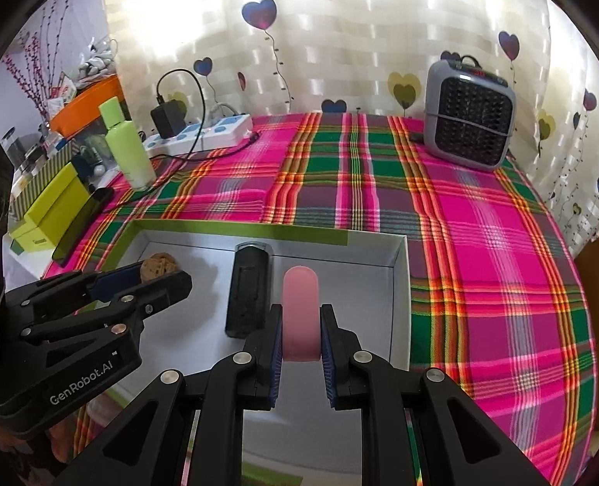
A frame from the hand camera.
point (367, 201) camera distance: 21.3 centimeters.
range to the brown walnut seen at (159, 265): 17.0 centimeters.
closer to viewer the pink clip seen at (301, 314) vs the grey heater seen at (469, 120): The pink clip.
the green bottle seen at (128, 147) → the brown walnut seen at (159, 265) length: 21.3 centimeters.
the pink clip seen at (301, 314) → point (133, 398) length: 15.0 centimeters.
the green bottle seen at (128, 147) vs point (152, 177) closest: The green bottle seen at (128, 147).
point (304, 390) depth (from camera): 12.0 centimeters.
